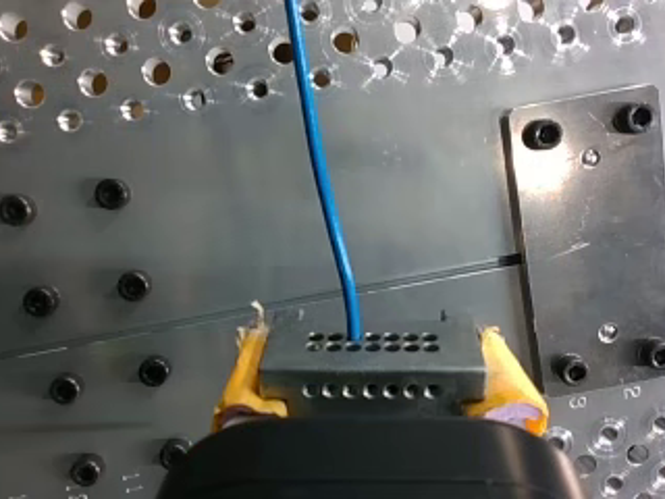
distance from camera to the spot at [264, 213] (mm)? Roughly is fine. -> 208 millimetres.
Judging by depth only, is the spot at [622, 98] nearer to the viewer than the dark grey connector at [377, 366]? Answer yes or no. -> No.
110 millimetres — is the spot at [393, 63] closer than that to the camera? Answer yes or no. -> No.
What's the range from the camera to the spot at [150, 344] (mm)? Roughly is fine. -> 213 millimetres.
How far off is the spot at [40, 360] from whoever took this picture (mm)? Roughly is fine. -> 214 millimetres.
